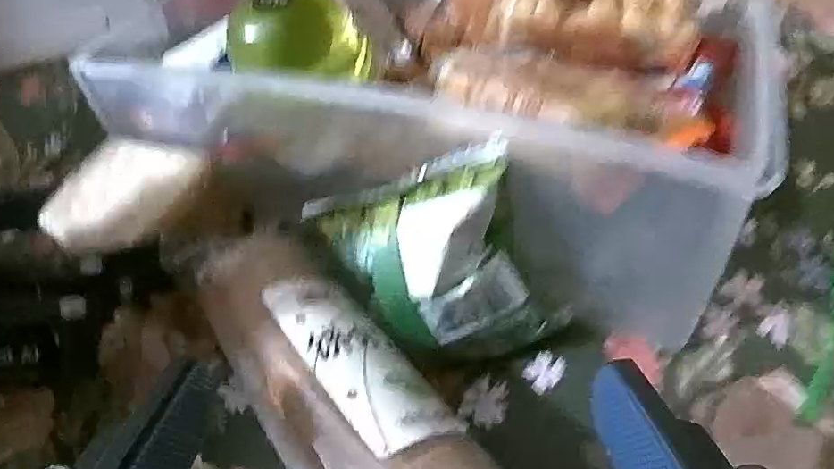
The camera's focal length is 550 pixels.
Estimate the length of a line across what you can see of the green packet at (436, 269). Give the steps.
Real size: about 5.1 cm
Endpoints: (402, 177), (470, 358)
Size in pixels = sqrt((470 - 402)^2 + (358 - 177)^2) = 193 px
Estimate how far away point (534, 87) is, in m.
0.15
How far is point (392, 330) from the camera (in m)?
0.14
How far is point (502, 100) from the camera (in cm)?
15.5
